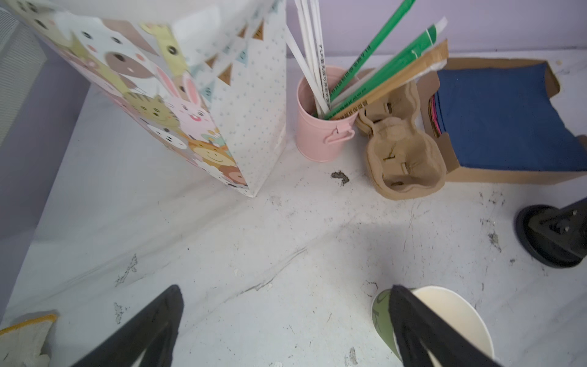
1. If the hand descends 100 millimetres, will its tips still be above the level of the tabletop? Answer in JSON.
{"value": true}
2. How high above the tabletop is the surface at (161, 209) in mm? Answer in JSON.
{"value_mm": 0}
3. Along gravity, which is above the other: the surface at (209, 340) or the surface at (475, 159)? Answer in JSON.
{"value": "surface at (475, 159)"}
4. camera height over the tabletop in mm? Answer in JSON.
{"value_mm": 344}
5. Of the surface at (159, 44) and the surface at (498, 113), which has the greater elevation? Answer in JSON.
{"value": "surface at (159, 44)"}
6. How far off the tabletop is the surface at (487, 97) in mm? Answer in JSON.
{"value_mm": 40}
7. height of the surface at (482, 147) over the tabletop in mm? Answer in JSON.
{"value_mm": 39}
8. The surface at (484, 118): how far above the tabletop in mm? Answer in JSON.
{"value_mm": 39}
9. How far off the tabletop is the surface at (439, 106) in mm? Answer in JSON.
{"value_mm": 38}
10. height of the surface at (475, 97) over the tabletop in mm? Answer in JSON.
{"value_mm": 40}
